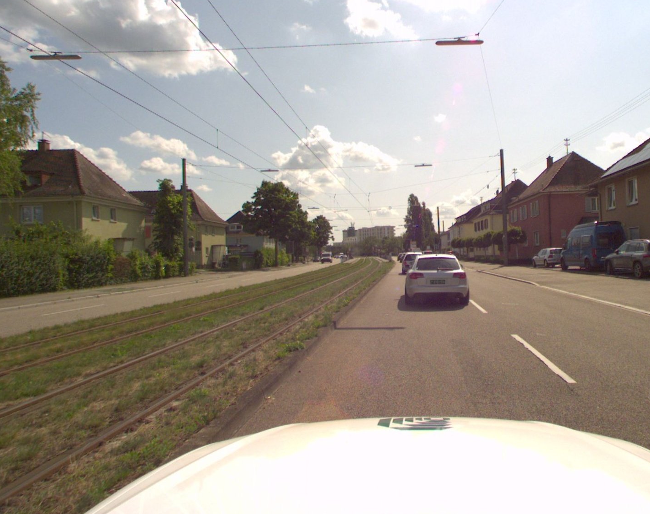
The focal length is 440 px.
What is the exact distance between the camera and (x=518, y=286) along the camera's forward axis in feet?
57.0

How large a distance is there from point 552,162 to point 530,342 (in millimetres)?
46800

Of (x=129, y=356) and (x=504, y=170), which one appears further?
(x=504, y=170)

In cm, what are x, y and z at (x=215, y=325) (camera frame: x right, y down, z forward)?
(-231, 150, 1060)

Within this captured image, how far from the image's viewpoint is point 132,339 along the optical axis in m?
9.20

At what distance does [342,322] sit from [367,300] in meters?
4.33

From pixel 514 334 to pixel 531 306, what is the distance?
414 cm

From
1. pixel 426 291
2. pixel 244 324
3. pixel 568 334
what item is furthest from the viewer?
pixel 426 291

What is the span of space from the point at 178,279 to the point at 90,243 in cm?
926

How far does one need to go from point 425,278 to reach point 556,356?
18.6ft

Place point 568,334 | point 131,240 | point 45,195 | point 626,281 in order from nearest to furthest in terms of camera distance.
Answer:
1. point 568,334
2. point 626,281
3. point 45,195
4. point 131,240

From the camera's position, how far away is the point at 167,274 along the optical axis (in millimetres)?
40904

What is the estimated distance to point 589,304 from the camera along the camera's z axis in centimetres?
1115

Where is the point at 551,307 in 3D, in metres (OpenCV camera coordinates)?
(6.05, 1.33, 10.91)

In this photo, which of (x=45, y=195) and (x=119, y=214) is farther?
(x=119, y=214)

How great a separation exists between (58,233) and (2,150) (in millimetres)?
8732

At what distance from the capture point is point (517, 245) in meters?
40.2

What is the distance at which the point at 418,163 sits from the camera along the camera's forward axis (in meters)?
40.3

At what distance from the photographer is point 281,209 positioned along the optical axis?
214ft

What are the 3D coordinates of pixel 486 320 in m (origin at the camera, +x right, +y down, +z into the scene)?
(3.54, 1.37, 9.12)

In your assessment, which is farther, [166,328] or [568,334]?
[166,328]

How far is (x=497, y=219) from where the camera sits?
6082cm

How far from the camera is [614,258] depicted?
63.8ft
